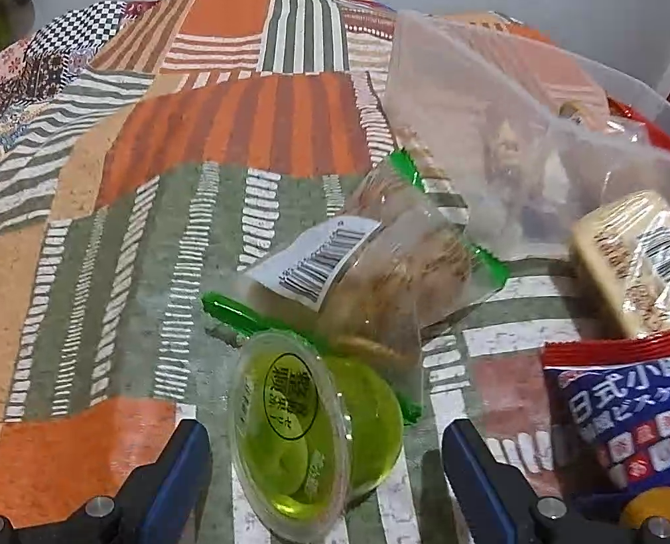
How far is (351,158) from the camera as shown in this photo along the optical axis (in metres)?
0.23

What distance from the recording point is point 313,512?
8.8 cm

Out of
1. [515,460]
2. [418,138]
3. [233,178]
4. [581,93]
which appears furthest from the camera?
[581,93]

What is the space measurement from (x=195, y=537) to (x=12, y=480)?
0.327ft

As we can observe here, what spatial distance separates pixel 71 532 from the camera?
51mm

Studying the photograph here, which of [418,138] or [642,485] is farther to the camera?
[418,138]

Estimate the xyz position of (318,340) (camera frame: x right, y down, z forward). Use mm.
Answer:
(-5, 21, 126)

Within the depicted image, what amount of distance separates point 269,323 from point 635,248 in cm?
14.9

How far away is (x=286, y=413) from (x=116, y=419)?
0.213 ft

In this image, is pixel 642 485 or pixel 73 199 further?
pixel 73 199

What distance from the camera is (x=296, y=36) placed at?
0.47 meters

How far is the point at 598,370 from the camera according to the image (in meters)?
0.12

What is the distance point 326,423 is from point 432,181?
16.1cm

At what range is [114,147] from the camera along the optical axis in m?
0.23

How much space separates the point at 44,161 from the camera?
9.20 inches

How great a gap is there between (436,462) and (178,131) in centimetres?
22.6

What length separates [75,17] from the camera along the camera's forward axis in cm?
64.7

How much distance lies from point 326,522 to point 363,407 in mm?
32

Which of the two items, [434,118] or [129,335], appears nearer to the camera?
[129,335]

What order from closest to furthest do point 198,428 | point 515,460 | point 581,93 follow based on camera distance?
point 198,428
point 515,460
point 581,93

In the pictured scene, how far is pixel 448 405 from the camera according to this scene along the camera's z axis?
0.442ft

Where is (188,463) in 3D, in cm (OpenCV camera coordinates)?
(-3.4, 4.4, 8.3)

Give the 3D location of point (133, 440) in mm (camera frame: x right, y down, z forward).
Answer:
(-67, 54, 113)
